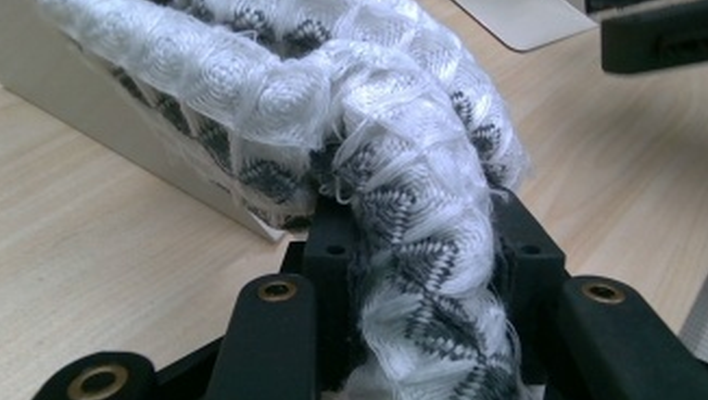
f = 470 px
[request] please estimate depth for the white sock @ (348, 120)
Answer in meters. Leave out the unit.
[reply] 0.078
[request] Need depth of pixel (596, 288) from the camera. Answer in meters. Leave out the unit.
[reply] 0.073
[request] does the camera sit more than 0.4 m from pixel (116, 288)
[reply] No
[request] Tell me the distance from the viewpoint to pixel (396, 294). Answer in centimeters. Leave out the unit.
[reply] 7.2
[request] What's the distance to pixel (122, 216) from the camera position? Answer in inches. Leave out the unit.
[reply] 6.9
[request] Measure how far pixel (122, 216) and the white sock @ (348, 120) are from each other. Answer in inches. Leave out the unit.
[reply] 5.1
